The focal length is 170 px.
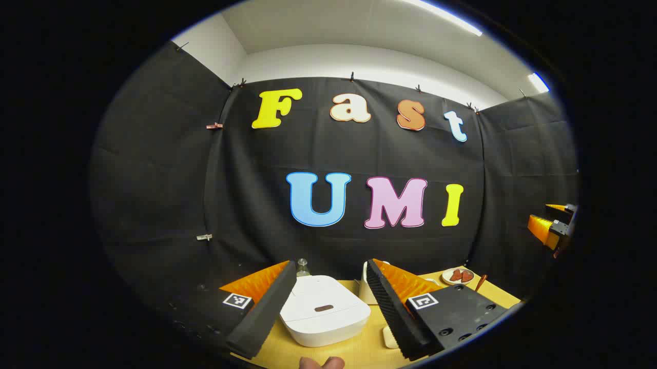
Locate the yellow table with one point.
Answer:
(360, 348)

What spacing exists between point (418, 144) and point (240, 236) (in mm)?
1205

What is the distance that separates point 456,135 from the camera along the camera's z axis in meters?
0.84

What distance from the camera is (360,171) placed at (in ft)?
2.73

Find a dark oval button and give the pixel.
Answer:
(323,308)

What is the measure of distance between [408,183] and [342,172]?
0.37 metres

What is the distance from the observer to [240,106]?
2.726 ft

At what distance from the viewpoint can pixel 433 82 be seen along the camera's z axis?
0.88 m

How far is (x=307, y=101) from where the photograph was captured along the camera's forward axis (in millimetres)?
840

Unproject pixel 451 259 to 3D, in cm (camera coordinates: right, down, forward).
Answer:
(85.3, 57.3, 81.3)

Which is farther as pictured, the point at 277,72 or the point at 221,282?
the point at 277,72

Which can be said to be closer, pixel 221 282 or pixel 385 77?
pixel 221 282

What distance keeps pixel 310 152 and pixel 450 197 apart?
2.970 ft

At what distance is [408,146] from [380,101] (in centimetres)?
37.0

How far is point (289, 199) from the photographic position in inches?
32.30

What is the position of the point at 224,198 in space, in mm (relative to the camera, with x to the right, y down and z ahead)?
(-616, 66, 809)

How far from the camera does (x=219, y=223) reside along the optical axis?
2.609 ft

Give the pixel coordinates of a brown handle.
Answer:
(480, 282)

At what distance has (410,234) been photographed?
82.0cm
